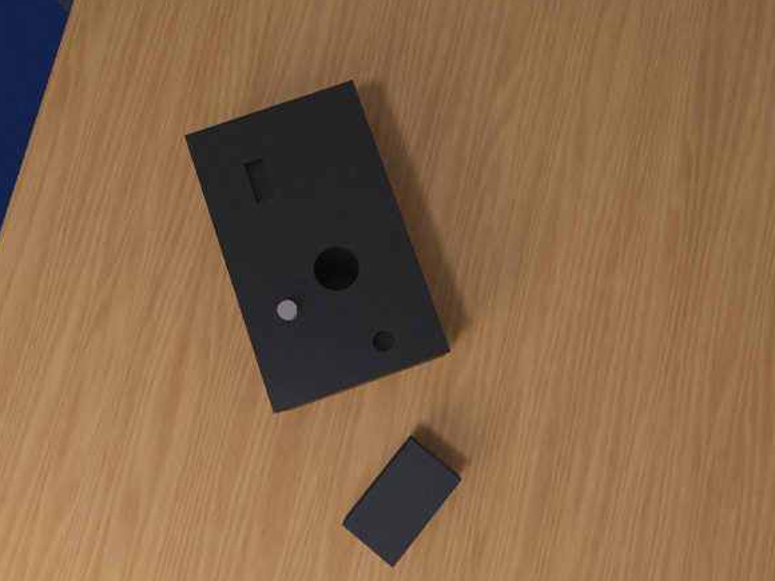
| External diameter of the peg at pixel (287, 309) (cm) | 1.2 |
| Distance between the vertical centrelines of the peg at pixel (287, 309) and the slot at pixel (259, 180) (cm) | 8.8 |
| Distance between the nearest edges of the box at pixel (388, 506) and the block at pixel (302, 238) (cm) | 4.4 |
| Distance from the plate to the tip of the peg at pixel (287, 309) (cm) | 0.7 |
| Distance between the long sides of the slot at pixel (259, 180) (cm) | 1.2 |
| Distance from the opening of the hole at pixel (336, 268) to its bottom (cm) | 5.3 |
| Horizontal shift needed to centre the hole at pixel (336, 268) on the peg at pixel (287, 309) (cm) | 4.0 |
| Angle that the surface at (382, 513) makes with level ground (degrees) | 0 |
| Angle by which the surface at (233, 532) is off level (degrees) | 0 |
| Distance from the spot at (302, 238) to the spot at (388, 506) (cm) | 18.3 |
